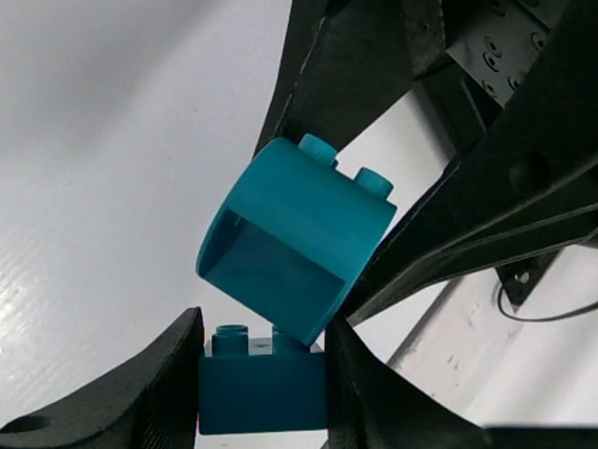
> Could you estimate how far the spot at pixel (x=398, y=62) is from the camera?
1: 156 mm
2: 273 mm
1
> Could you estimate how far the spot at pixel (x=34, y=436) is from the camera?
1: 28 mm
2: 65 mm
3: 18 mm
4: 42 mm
2
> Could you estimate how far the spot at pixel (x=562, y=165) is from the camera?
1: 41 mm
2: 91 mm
2
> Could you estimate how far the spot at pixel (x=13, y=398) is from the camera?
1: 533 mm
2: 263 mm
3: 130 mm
2
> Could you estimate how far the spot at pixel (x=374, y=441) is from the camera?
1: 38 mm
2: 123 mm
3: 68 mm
3
